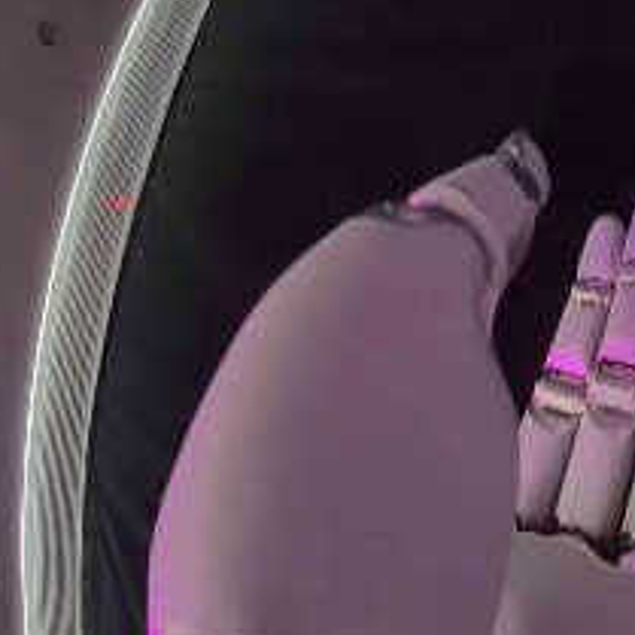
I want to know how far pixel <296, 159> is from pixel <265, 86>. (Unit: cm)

27.5 cm.

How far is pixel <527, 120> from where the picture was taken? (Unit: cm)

53.4 cm.

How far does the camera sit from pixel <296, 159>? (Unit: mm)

878 mm.

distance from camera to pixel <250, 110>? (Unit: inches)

41.5 in.

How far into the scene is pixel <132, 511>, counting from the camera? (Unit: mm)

1147 mm.

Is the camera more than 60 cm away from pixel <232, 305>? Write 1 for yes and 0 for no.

1

